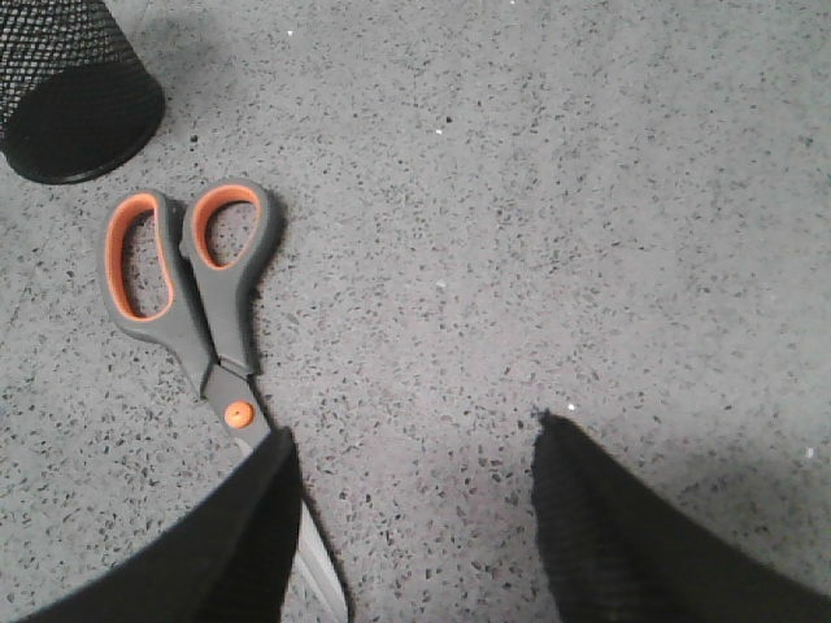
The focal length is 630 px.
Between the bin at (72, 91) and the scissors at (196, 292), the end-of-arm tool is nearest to the scissors.
